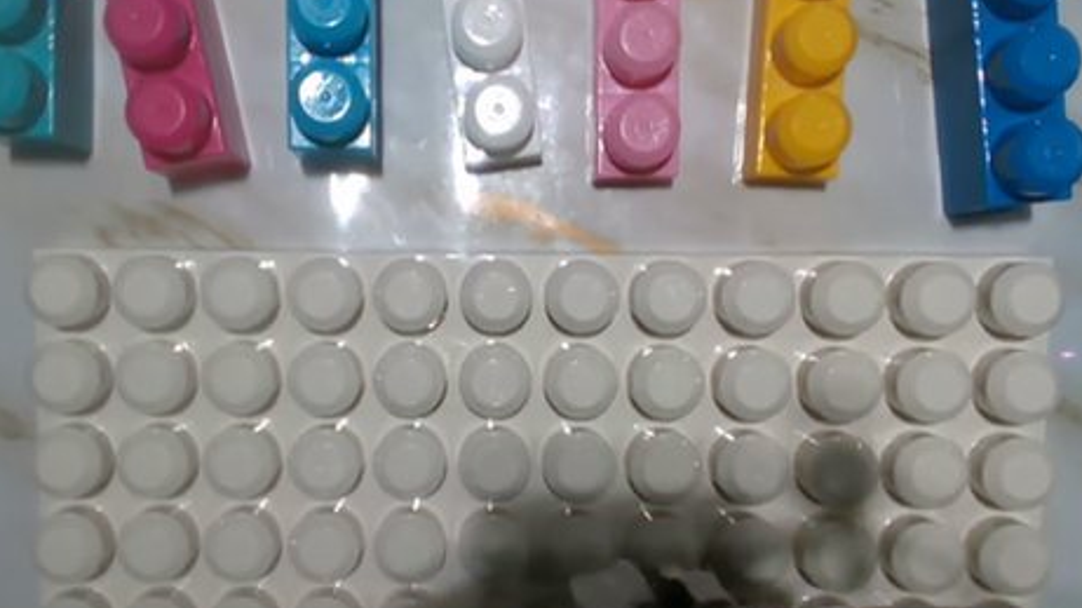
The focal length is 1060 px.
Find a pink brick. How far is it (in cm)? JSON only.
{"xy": [637, 92], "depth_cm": 39.9}
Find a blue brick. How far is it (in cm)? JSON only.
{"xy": [1005, 57], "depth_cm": 36.9}
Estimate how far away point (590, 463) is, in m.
0.397
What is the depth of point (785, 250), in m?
0.425
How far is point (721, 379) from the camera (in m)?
0.391
